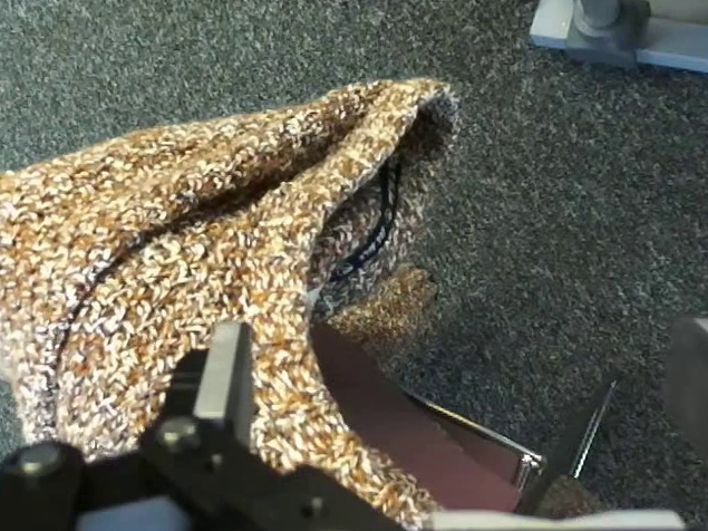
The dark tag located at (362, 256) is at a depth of 32.9 cm.
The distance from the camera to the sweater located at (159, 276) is 29.1 cm.
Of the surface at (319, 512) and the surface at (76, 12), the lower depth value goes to the surface at (319, 512).
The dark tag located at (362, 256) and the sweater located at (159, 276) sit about 8.3 cm from each other.
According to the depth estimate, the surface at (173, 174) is 32.0 cm from the camera.
